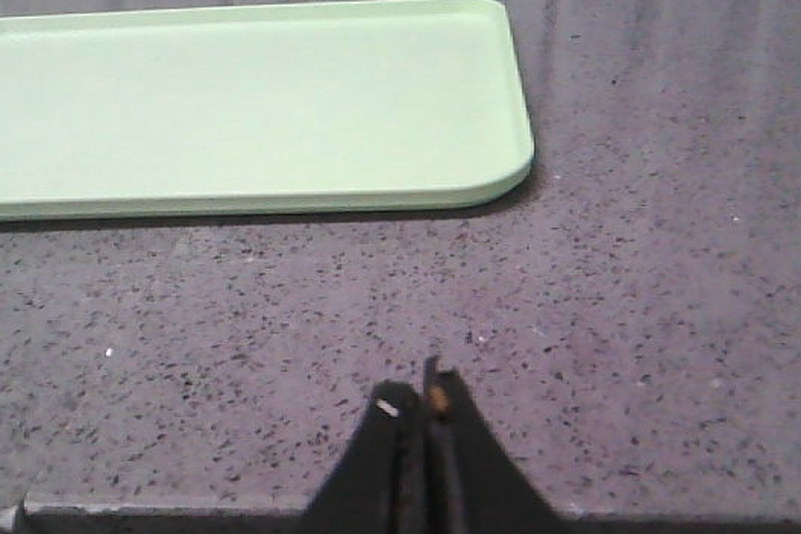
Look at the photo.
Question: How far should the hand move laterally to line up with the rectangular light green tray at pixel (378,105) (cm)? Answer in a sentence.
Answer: In the left-right direction, the rectangular light green tray at pixel (378,105) is displaced from the claw by 1.9 cm to the left.

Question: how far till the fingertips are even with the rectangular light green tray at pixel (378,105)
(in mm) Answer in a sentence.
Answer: The axial distance from the jaws to the rectangular light green tray at pixel (378,105) is 280 mm.

